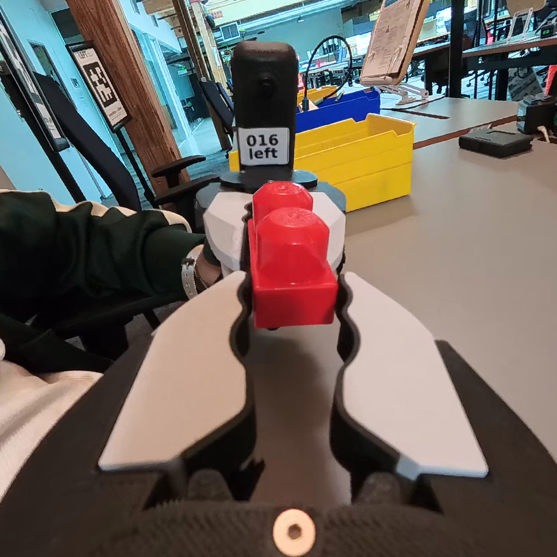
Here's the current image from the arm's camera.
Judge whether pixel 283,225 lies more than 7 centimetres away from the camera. Yes
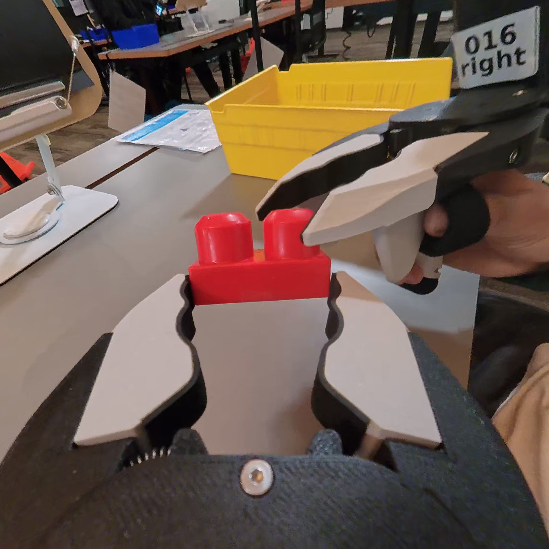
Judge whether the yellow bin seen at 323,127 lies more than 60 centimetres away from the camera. No
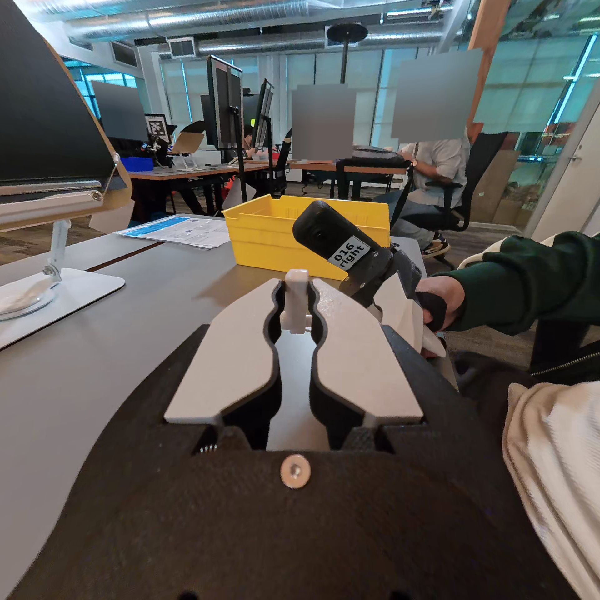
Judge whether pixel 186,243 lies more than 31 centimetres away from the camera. Yes
